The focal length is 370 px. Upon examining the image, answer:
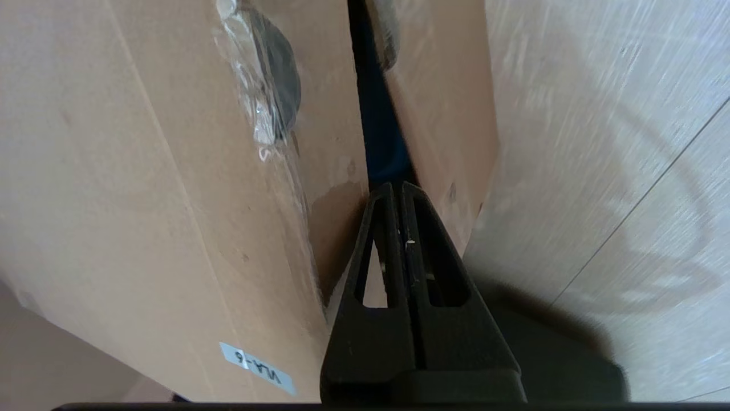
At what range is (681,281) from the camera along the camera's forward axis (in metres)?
0.30

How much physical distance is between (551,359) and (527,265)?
94mm

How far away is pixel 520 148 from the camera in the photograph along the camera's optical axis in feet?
0.93

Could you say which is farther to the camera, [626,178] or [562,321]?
[562,321]

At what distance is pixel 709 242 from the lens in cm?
26.7

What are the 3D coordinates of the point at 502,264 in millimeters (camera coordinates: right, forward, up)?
(147, 396, -62)

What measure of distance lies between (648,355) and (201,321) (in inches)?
18.14

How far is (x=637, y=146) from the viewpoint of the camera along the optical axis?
23.9 centimetres

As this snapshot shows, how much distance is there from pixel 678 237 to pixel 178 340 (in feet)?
1.15

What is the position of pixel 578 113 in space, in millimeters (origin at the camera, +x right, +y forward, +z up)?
(140, 241, 62)

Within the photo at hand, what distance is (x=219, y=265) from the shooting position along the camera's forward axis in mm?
134

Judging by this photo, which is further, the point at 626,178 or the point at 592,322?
the point at 592,322

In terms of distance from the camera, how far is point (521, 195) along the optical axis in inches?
12.56

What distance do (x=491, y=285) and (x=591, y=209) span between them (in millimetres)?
163

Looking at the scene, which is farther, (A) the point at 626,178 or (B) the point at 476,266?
(B) the point at 476,266

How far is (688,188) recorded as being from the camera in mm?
245

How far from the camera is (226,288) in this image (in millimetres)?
140

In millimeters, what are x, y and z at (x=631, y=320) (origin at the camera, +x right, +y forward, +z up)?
(268, 368, -116)

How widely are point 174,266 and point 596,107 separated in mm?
257

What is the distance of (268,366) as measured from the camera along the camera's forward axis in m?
0.16

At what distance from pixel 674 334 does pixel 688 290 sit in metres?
0.07
